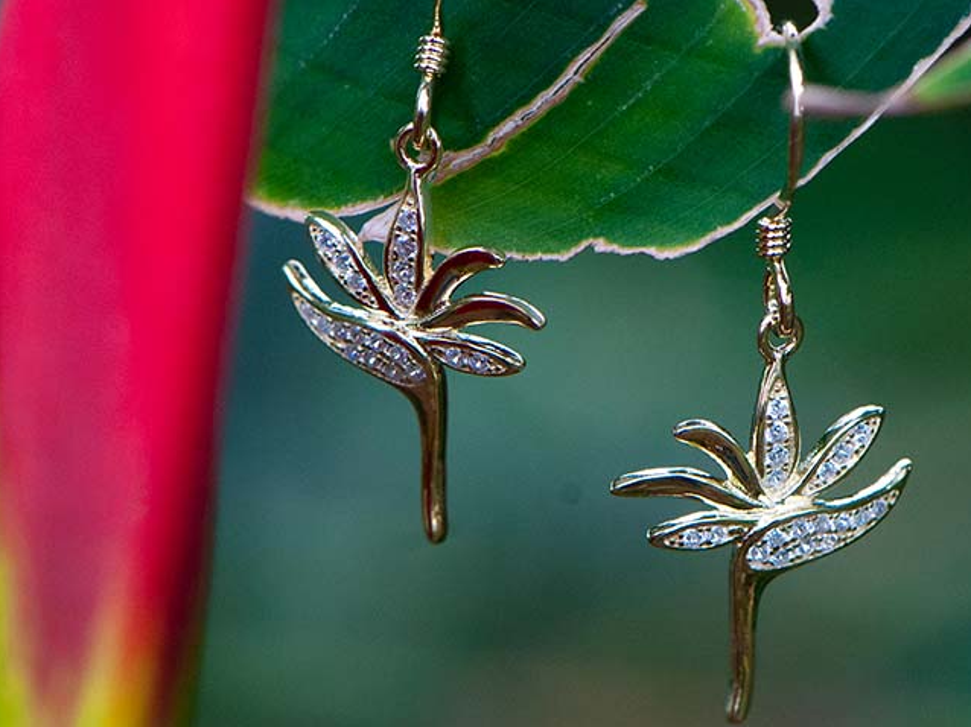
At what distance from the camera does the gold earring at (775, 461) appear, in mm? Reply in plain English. From where the picture was taken, the gold earring at (775, 461) is about 131 mm away.
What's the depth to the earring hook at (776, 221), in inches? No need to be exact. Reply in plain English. The earring hook at (776, 221) has a depth from the camera of 5 in.
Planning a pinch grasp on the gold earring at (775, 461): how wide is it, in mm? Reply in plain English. The real-world width of the gold earring at (775, 461) is close to 16 mm.
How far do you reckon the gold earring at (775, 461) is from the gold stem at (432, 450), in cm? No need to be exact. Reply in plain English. The vector from the gold earring at (775, 461) to the gold stem at (432, 450) has a length of 2 cm.
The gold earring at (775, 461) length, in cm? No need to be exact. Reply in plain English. Lengthwise, the gold earring at (775, 461) comes in at around 4 cm.
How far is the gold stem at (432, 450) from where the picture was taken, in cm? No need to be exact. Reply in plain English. The gold stem at (432, 450) sits 13 cm from the camera.
